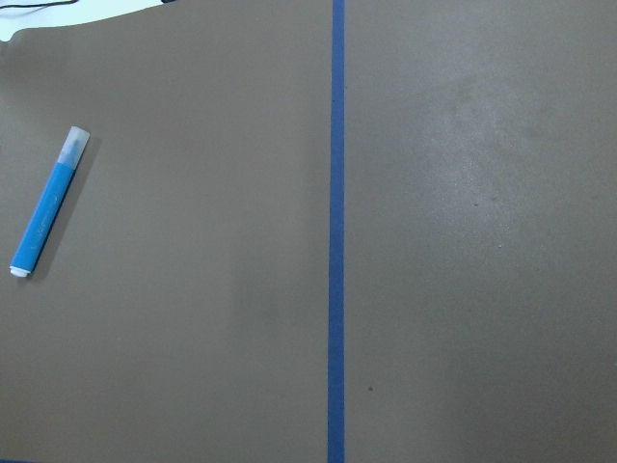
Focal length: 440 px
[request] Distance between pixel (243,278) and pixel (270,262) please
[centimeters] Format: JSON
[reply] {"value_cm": 2}
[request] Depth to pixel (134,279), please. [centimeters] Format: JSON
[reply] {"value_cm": 33}
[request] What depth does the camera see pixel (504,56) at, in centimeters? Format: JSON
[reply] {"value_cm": 31}
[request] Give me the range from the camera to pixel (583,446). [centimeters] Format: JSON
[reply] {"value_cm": 23}
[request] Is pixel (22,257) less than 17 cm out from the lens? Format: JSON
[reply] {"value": false}
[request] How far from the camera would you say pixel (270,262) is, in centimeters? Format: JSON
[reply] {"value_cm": 31}
